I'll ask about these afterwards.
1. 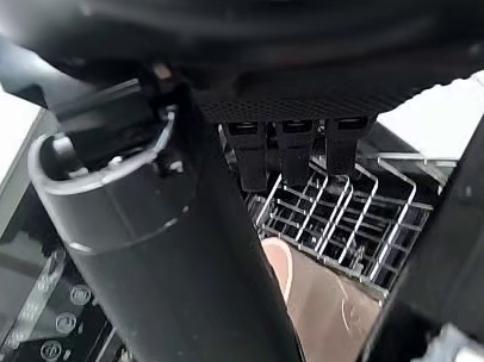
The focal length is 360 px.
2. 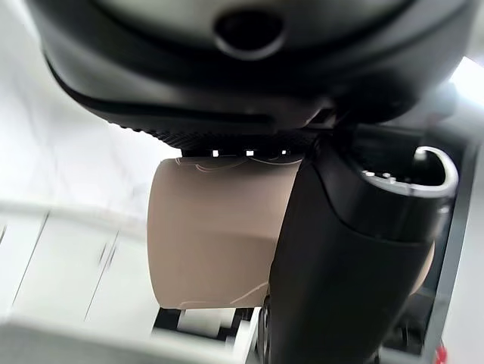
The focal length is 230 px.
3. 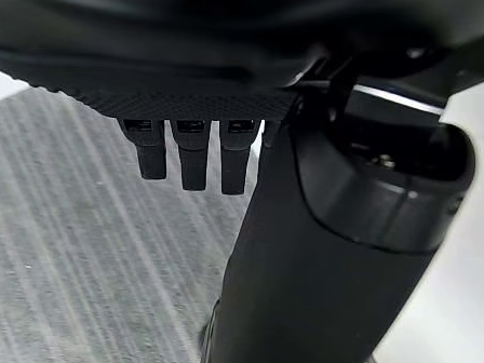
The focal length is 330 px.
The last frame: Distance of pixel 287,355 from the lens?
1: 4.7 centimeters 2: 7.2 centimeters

2

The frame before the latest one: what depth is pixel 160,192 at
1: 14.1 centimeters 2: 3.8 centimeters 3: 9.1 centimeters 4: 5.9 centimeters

3

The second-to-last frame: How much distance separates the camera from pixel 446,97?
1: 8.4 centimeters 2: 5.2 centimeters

2

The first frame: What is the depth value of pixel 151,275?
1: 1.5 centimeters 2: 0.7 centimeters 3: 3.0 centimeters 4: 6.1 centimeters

4

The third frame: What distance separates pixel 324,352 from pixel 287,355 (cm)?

0.8 centimeters

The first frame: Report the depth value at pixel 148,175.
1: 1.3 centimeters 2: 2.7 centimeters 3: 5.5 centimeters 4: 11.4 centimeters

3

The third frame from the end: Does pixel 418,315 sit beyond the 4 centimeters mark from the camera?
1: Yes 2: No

1

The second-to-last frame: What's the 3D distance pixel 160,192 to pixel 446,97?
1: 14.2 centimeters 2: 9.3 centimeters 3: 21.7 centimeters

2

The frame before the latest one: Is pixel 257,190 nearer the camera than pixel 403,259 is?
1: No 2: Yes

1

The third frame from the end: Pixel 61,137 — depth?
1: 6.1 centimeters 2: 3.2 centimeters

1

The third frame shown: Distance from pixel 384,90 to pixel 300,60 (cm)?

1.5 centimeters

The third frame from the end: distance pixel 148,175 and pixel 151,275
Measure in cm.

1.8 centimeters

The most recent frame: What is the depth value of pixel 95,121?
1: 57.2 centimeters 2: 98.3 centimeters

1

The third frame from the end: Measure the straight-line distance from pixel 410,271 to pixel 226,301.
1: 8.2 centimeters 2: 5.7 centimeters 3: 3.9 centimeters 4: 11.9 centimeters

2

